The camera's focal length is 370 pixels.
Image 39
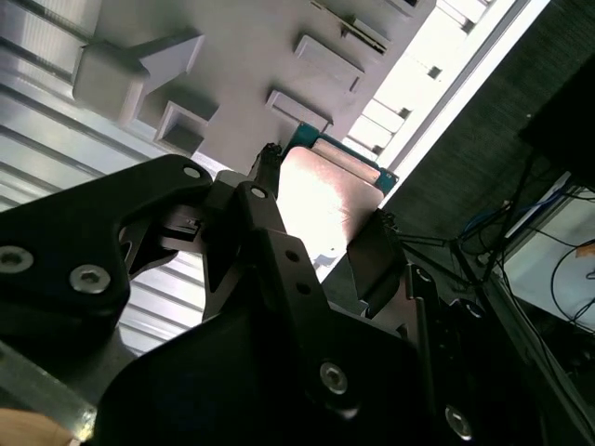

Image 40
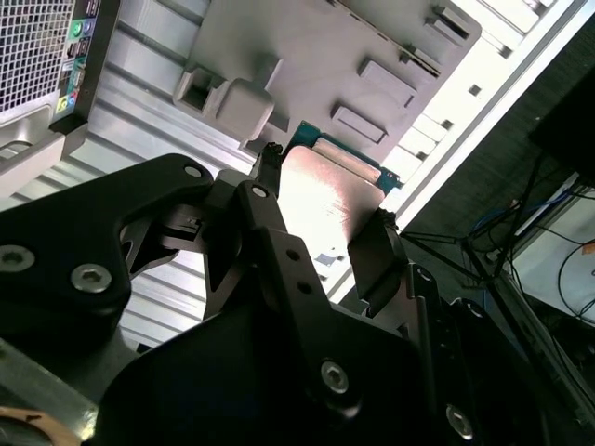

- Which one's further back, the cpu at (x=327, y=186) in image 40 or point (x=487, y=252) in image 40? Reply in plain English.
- When the cpu at (x=327, y=186) in image 40 and point (x=487, y=252) in image 40 are compared by camera distance, the farther is point (x=487, y=252) in image 40.
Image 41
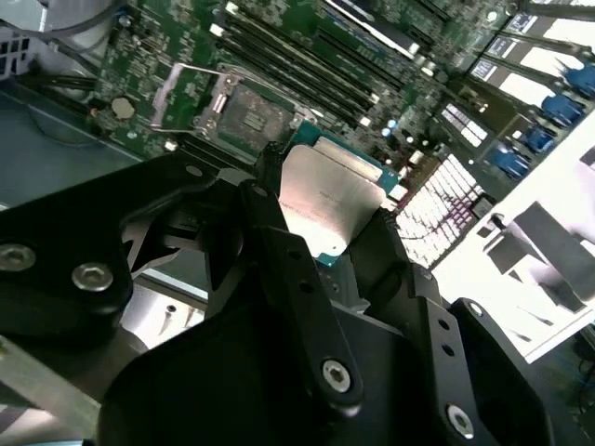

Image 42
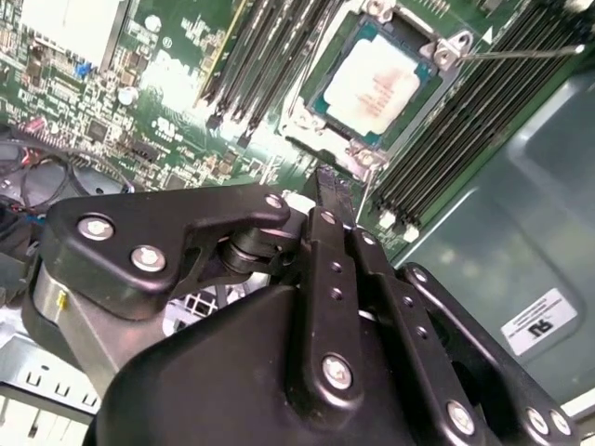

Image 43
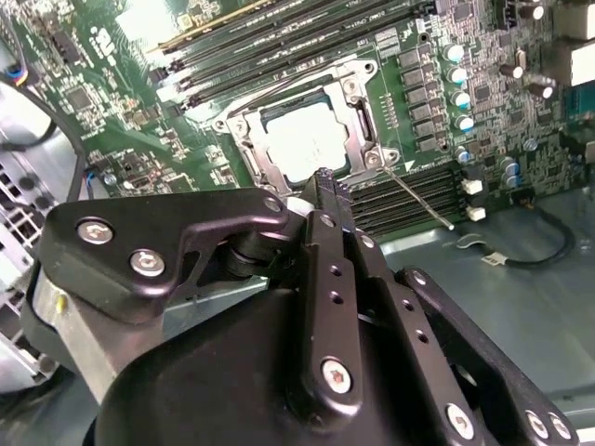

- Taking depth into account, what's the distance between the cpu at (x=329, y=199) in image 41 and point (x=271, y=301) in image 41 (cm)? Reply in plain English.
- Going straight from the cpu at (x=329, y=199) in image 41 to point (x=271, y=301) in image 41 covers 7.5 centimeters.
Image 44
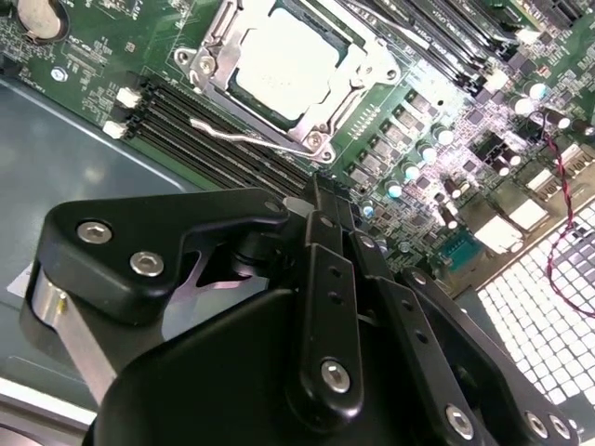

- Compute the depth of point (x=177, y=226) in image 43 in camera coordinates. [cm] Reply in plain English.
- From the lens, point (x=177, y=226) in image 43 is about 8.5 centimeters away.
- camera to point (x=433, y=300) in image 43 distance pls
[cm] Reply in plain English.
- Point (x=433, y=300) in image 43 is at a depth of 10.7 centimeters.
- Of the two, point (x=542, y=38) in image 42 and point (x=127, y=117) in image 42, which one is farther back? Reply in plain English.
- Looking at point (x=542, y=38) in image 42 and point (x=127, y=117) in image 42, the one further back is point (x=127, y=117) in image 42.
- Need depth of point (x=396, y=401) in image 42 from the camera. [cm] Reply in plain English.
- The distance between the lens and point (x=396, y=401) in image 42 is 7.2 centimeters.
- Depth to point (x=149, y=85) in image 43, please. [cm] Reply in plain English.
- In camera coordinates, point (x=149, y=85) in image 43 has a depth of 21.6 centimeters.
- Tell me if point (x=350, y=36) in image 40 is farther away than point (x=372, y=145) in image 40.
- No
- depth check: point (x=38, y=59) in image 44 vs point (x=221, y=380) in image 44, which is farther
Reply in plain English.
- Of the pair point (x=38, y=59) in image 44 and point (x=221, y=380) in image 44, the one farther out is point (x=38, y=59) in image 44.
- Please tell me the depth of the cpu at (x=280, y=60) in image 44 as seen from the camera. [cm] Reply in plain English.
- Along the camera's viewing axis, the cpu at (x=280, y=60) in image 44 is 18.3 centimeters out.
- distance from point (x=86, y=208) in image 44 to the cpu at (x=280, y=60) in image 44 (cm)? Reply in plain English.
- The segment joining point (x=86, y=208) in image 44 and the cpu at (x=280, y=60) in image 44 has a length of 13.6 centimeters.
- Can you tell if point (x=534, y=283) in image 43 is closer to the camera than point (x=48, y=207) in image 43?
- Yes
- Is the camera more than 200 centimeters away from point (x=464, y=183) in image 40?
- No
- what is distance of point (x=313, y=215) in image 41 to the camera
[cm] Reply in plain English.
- From where the picture was taken, point (x=313, y=215) in image 41 is about 14.9 centimeters away.
